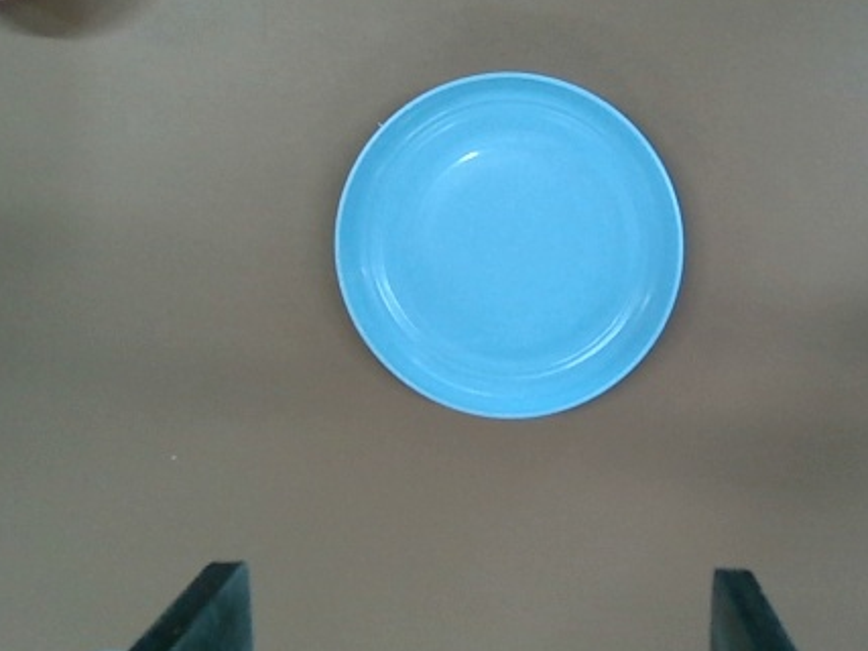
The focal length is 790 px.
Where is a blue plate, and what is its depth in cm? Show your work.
Position in the image: (509, 230)
Edges: (336, 246), (682, 246)
Span in pixels = 682 − 336 = 346 px
Physical span ≈ 20.2 cm
Distance from the camera = focal length × physical span / span in pixels = 790 × 20.2 / 346 = 46.1 cm
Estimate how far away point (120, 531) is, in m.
0.522
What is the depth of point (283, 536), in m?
0.519
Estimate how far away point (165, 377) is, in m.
0.499
